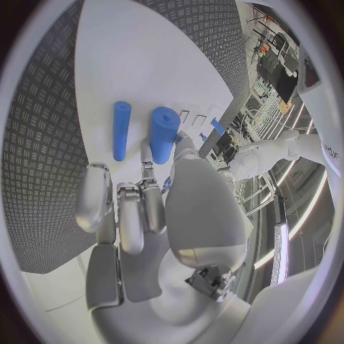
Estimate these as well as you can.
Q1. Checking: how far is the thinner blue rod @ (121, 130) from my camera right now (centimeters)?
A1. Approximately 7.3 centimeters.

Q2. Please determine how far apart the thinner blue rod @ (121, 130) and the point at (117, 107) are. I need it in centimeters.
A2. Approximately 1.6 centimeters.

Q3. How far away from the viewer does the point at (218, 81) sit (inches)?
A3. Approximately 5.5 inches.

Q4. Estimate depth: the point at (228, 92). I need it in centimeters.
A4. Approximately 20.5 centimeters.

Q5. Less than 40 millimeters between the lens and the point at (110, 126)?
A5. No.

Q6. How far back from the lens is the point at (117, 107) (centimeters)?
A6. Approximately 6.2 centimeters.

